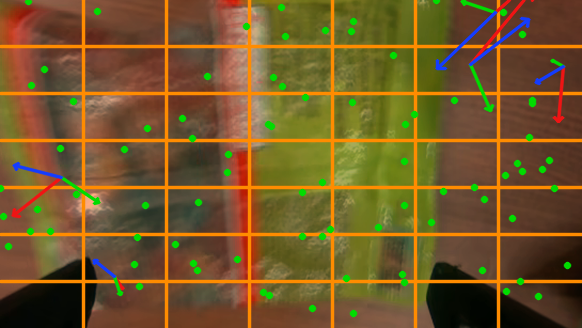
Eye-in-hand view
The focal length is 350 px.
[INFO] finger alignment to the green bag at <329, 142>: Right 29 mm, up 12 mm.
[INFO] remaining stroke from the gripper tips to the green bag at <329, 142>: 67 mm.
